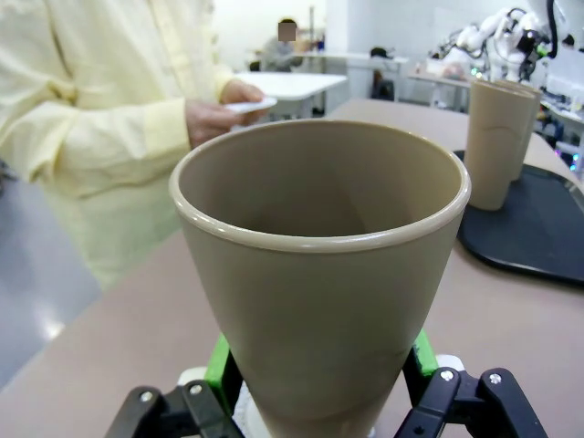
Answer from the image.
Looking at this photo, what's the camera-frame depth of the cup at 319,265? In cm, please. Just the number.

5.9

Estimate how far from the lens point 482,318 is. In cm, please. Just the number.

23.9

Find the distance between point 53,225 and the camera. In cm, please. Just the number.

179.1

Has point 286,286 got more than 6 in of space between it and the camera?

No

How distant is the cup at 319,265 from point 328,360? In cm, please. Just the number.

3.3

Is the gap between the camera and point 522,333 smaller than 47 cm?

Yes

